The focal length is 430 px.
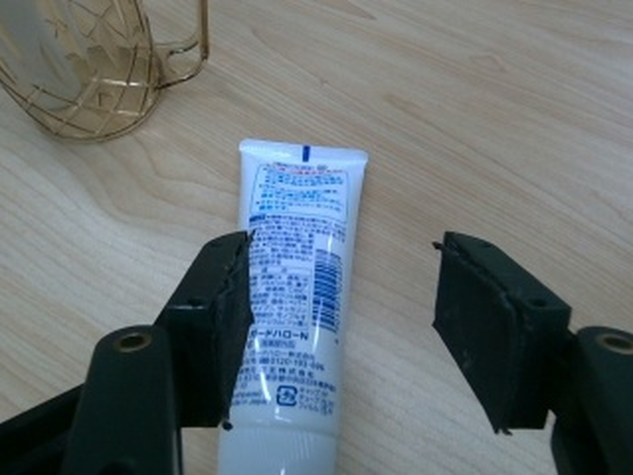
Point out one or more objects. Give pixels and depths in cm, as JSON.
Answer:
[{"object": "cup", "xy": [88, 68], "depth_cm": 18.0}, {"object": "tube", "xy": [301, 198], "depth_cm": 18.2}]

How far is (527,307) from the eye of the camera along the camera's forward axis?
0.232ft

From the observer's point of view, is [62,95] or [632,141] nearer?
[62,95]

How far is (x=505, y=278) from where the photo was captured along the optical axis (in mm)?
80

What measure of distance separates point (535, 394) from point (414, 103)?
0.191m

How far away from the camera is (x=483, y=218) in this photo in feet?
0.680

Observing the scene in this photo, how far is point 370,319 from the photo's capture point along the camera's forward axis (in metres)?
0.183

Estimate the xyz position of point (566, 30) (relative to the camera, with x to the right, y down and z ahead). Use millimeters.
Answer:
(157, -129, 270)

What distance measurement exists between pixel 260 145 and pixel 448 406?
140 mm

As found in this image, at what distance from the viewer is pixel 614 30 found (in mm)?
272

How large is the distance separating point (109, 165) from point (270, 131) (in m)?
0.081

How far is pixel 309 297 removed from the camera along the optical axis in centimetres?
15.6

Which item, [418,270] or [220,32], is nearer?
[418,270]

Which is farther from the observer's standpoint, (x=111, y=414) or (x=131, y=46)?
(x=131, y=46)

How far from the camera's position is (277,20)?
0.259 m

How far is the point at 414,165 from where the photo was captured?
0.716 feet

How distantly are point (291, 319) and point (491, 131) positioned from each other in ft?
0.507

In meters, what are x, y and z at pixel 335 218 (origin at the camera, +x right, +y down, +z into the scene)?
(0.008, -0.008, 0.177)
